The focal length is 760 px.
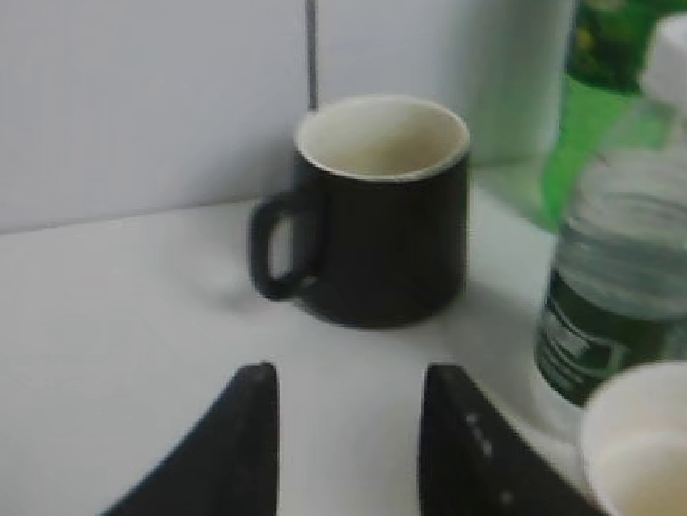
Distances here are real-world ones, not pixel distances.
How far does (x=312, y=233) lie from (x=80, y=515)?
5.86 inches

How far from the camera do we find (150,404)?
33.5 centimetres

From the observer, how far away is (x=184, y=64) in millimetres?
406

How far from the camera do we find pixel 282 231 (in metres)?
0.394

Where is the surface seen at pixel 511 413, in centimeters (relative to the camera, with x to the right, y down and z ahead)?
(7.1, 6.5, 32.9)

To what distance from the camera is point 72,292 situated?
0.397m

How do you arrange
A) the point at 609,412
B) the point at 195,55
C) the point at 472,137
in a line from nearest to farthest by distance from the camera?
1. the point at 609,412
2. the point at 195,55
3. the point at 472,137

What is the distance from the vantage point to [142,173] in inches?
17.27

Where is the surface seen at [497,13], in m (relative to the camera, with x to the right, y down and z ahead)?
(0.088, -0.139, 0.431)

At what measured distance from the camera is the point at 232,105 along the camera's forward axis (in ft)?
1.399

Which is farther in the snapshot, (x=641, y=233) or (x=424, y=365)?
(x=424, y=365)

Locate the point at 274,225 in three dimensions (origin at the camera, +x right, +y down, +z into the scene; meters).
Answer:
(-0.030, -0.014, 0.337)

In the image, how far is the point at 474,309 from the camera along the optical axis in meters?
0.383

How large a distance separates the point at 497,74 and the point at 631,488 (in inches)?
11.08

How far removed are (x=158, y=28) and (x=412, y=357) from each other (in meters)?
0.211

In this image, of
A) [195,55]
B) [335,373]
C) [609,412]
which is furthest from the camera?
[195,55]

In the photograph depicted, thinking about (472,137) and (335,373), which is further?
(472,137)

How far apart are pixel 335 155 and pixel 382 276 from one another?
74mm

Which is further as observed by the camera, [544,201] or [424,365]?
[544,201]

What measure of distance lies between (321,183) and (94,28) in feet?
0.495

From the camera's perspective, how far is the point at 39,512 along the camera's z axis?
0.961ft

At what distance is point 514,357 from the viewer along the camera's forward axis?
0.356m

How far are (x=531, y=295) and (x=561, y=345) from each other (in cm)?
10.1
